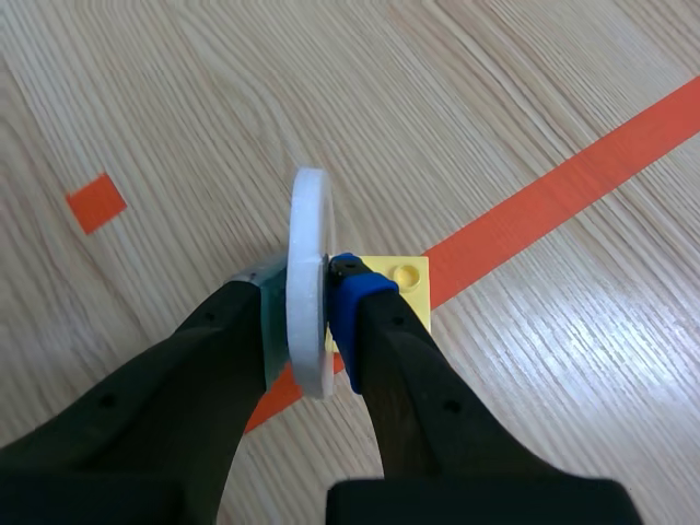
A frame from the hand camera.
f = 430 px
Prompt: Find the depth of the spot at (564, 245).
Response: around 17.5 cm

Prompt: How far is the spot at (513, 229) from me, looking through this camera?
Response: around 17.7 cm

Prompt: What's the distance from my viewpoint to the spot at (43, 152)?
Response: around 19.1 cm

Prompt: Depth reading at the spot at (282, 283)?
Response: around 11.5 cm

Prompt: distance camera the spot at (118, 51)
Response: around 20.4 cm

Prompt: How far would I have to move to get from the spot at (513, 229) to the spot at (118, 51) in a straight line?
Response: around 20.2 cm

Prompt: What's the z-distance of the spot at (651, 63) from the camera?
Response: around 19.7 cm

